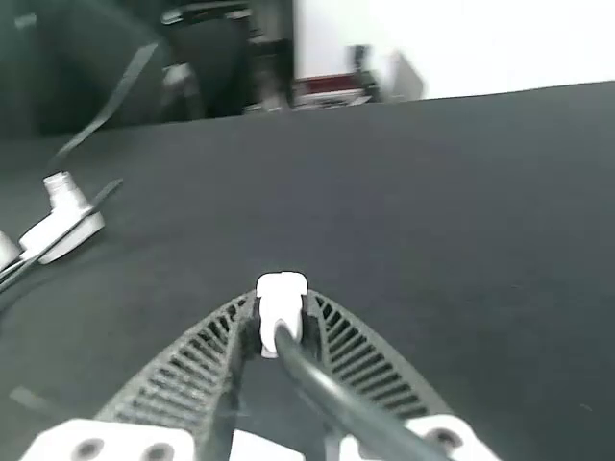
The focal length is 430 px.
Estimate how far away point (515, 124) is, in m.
0.41
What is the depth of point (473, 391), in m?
0.26
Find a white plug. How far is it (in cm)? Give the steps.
Position in the image: (281, 290)
Edges: (260, 315), (301, 315)
Size in pixels = 301 - 260 = 41 px
Real size ≈ 1.1 cm
Distance from the camera = focal length * real size / size in pixels = 430 * 1.1 / 41 = 11.5 cm
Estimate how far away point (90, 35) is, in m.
0.47
